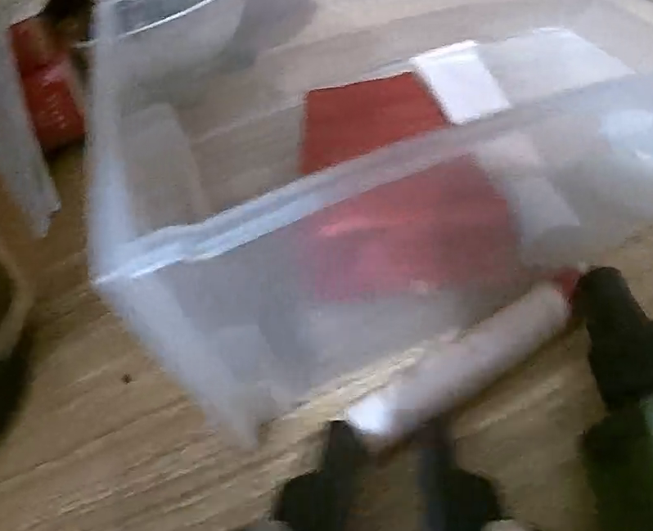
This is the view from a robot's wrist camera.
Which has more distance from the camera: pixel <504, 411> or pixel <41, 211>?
pixel <41, 211>
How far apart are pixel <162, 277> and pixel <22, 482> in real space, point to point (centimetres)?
11.5
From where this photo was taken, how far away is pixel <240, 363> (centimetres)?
10.6
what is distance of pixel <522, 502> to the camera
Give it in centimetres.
10.9
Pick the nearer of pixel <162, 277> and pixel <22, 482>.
pixel <162, 277>
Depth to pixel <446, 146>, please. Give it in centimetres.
8.4
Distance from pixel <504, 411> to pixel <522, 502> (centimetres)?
2.6
